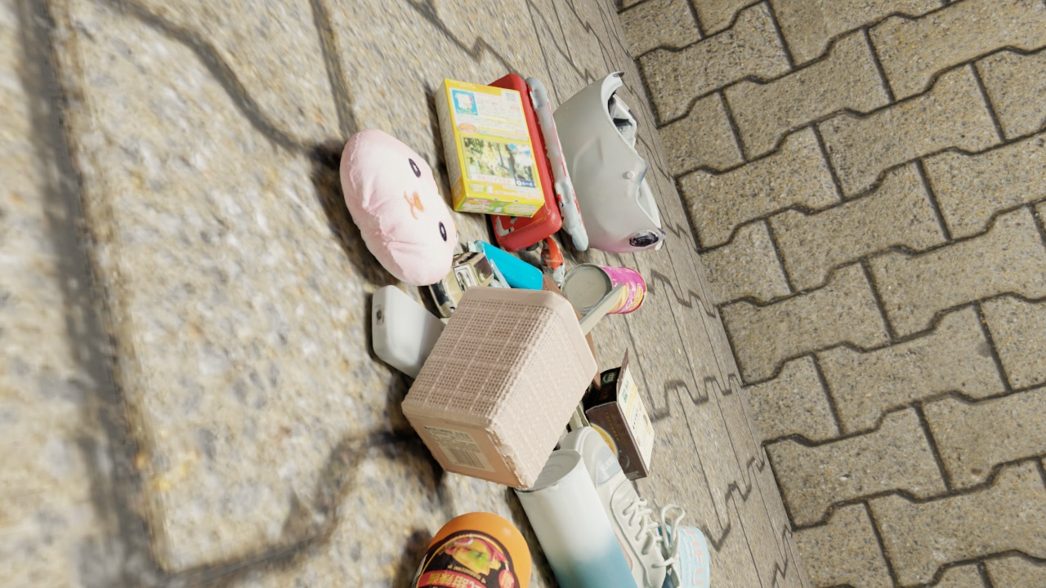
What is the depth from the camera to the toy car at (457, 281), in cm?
63.0
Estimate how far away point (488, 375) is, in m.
0.478
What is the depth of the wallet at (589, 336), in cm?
86.8
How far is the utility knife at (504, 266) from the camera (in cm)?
76.9
